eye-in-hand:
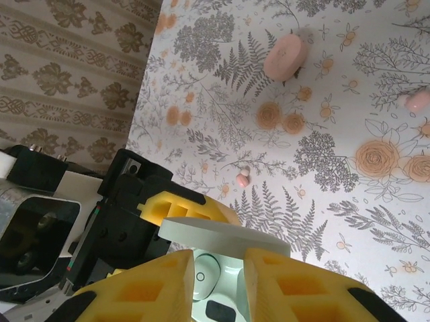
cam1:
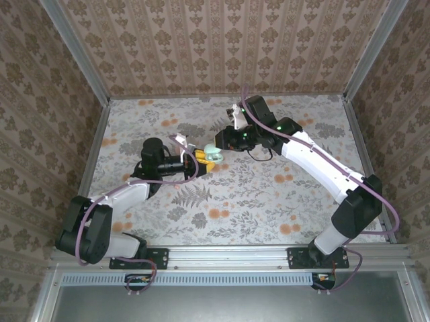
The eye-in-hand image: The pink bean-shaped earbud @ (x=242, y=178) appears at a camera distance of thirty-eight centimetres.
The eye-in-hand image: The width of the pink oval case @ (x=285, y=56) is four centimetres.
